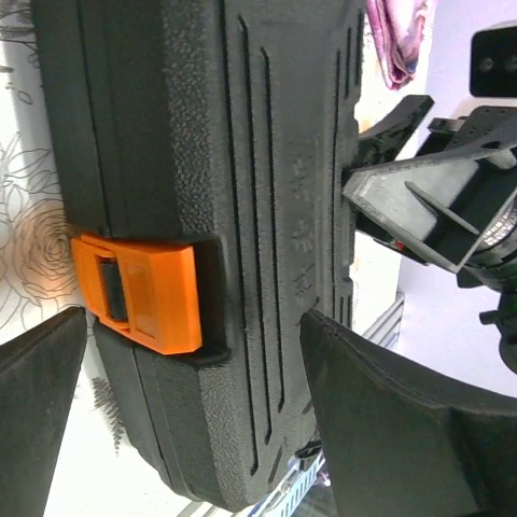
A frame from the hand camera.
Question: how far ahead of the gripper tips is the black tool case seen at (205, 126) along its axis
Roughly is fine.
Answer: 0.02 m

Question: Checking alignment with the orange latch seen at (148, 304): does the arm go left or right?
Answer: Left

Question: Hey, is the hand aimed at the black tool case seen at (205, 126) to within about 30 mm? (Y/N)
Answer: N

